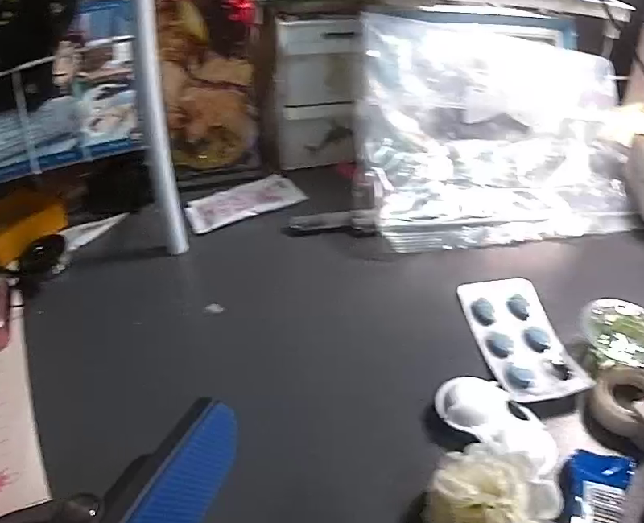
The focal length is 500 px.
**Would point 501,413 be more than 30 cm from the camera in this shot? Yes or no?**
no

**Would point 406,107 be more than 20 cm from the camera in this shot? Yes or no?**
yes

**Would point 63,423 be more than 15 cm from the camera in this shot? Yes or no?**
yes

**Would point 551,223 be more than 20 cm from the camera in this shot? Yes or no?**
yes

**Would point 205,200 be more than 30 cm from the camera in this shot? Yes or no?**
yes

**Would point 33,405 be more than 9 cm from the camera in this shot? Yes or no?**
yes

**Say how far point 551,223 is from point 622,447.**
The straight-line distance between point 551,223 and point 622,447 is 18.4 cm.

